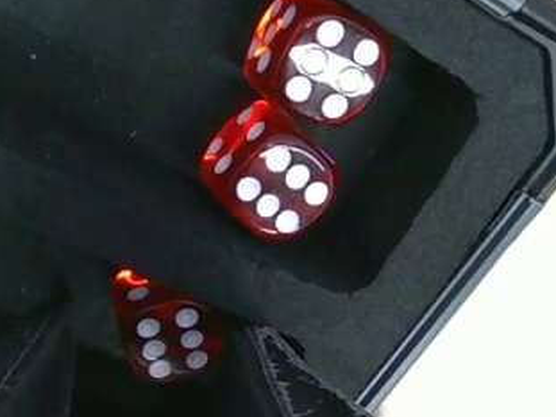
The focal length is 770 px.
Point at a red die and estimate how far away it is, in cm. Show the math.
Pixel: (319, 54)
Edge pixels: (257, 25), (376, 90)
Size in pixels = sqrt((376 - 257)**2 + (90 - 25)**2) = 136 px
Real size ~ 2.1 cm
Distance = focal length * real size / size in pixels = 770 * 2.1 / 136 = 11.9 cm
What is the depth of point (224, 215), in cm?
12.8
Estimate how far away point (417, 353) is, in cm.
13.7
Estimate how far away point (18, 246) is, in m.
0.142
